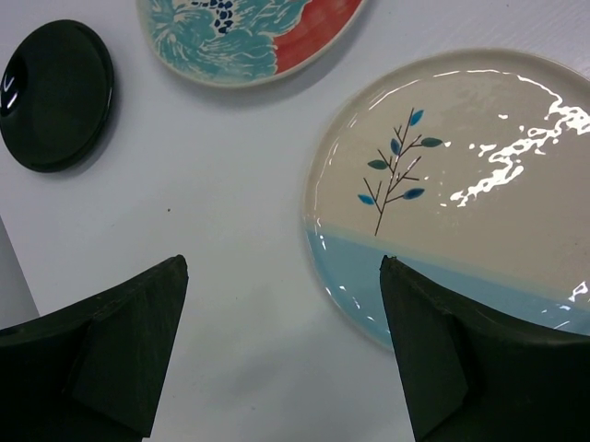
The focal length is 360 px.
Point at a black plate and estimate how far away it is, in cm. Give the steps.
Location: (56, 87)
Endpoints: (57, 21), (57, 170)
Apparent size = 170 − 21 = 149 px
True size ≈ 14.9 cm
Depth = focal length × true size ÷ apparent size = 360 × 14.9 ÷ 149 = 36.0 cm
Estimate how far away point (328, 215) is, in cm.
26.8
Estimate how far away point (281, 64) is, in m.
0.27
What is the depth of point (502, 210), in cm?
23.0
